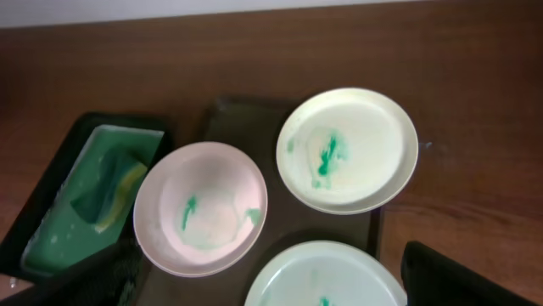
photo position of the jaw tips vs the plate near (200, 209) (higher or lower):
lower
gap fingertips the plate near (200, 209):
0.323 m
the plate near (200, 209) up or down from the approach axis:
down
